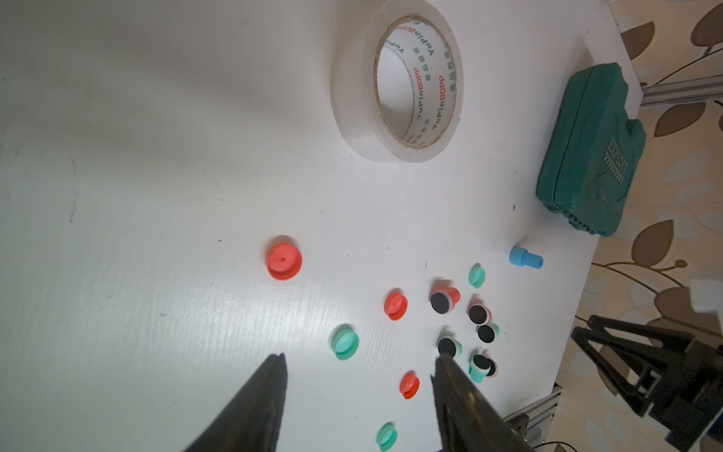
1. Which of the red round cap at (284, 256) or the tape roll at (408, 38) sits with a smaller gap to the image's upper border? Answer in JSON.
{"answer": "the tape roll"}
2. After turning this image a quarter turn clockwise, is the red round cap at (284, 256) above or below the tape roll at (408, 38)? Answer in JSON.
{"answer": "above"}
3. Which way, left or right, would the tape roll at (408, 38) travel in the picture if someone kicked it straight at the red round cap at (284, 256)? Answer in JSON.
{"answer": "left"}
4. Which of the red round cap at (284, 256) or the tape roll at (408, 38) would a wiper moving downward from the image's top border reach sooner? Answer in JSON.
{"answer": "the tape roll"}
